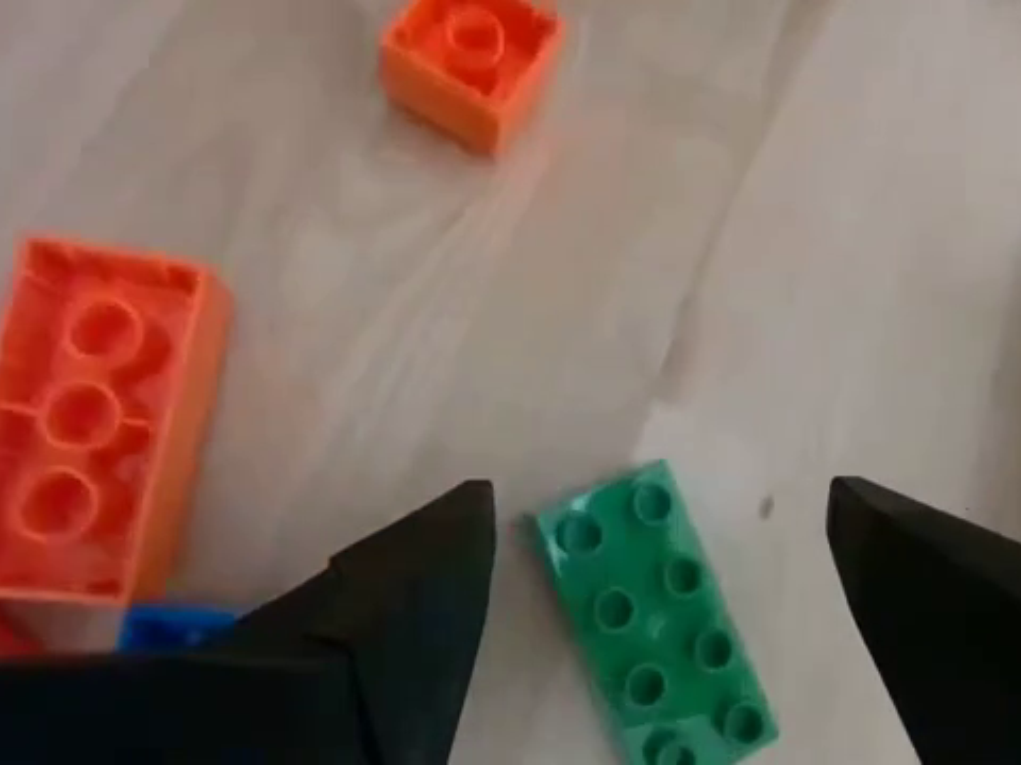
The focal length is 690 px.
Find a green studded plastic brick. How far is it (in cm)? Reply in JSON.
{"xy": [688, 710], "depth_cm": 14.1}
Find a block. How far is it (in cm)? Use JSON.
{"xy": [77, 457], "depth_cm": 11.6}
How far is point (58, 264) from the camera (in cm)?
12.4
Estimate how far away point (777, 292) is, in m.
0.181
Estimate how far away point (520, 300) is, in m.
0.163
